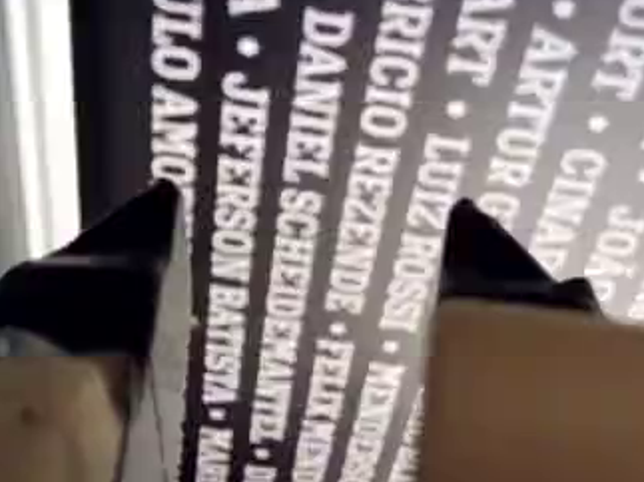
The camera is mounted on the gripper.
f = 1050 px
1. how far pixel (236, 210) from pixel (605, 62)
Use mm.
Roughly 266 mm in a straight line.
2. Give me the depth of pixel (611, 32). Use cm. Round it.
Its depth is about 61 cm.
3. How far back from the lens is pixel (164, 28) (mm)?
About 636 mm from the camera.
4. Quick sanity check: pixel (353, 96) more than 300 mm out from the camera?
Yes.
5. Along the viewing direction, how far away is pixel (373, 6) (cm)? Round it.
Approximately 62 cm.
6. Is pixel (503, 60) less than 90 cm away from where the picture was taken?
Yes.
